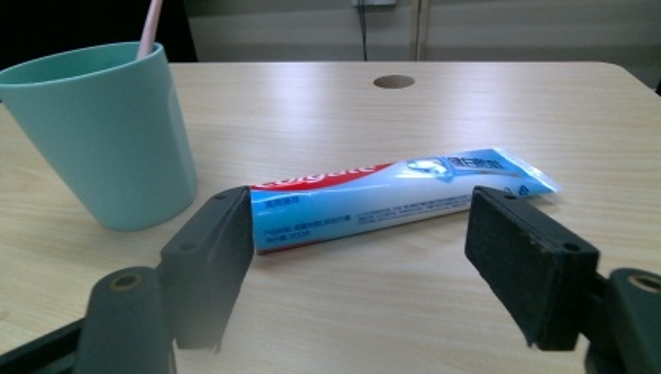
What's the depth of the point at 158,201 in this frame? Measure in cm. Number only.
21.3
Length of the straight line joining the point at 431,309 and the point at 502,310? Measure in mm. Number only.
31
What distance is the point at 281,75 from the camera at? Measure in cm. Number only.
46.5
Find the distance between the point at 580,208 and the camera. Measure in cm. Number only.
20.1
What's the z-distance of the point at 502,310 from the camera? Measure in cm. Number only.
15.1
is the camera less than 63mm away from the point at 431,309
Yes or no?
No
